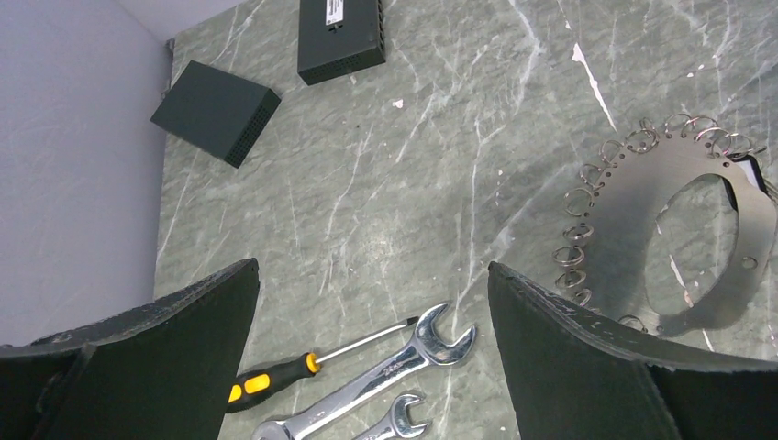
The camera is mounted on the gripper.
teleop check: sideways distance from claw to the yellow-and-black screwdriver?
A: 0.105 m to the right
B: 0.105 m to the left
B: 0.105 m to the left
